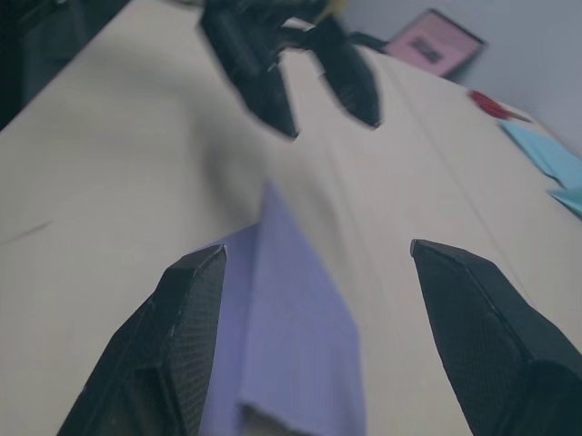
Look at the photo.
Of the point at (543, 153) and the point at (174, 239), nearest the camera position is the point at (174, 239).
The point at (360, 222) lies at a distance from the point at (320, 261) of about 2.7 in.
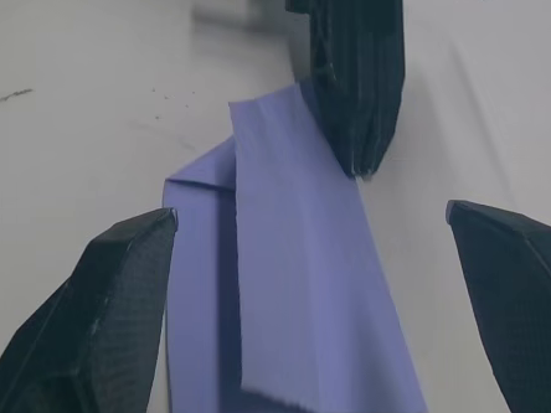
Of the point at (506, 248) and the point at (312, 401), nearest the camera position is the point at (506, 248).
The point at (34, 104) lies at a distance from the point at (506, 248) of about 5.5 in.
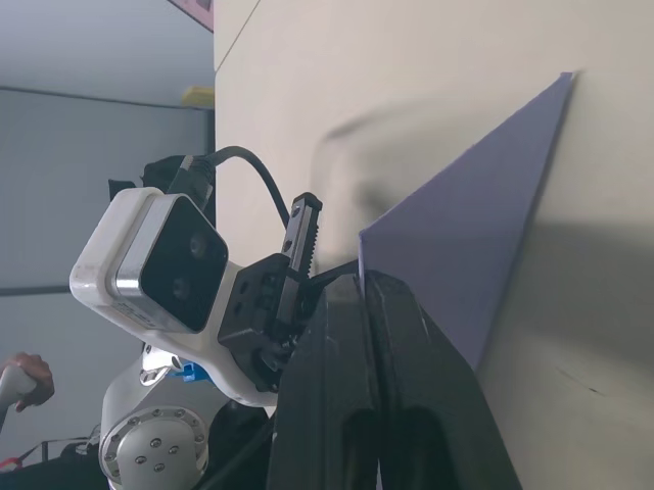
Of the point at (190, 311) and the point at (305, 197), nearest the camera position is the point at (190, 311).
The point at (305, 197) lies at a distance from the point at (140, 423) of about 6.2 in.
